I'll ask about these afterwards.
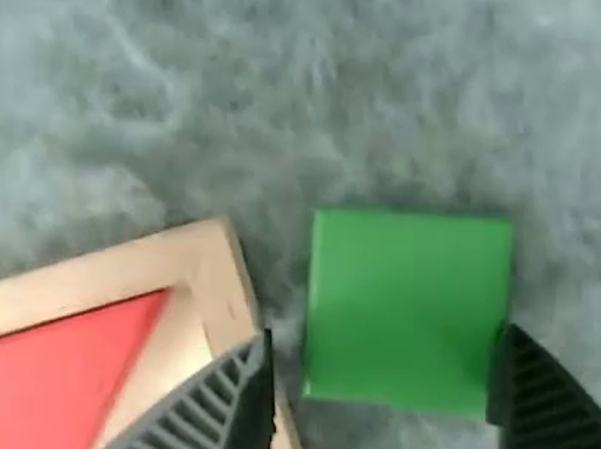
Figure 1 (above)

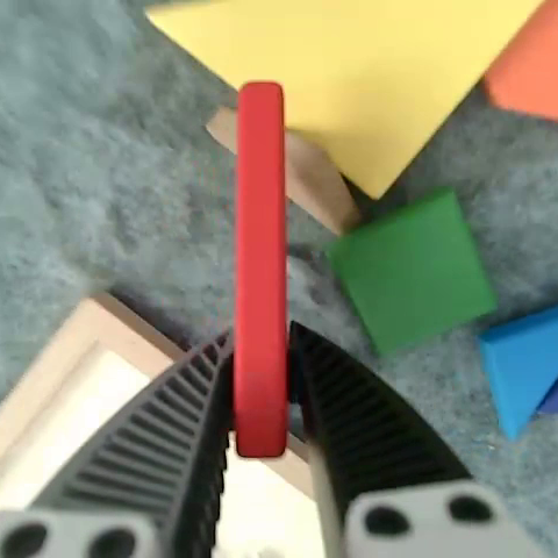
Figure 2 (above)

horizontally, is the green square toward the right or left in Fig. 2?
Right

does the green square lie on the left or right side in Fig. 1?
Right

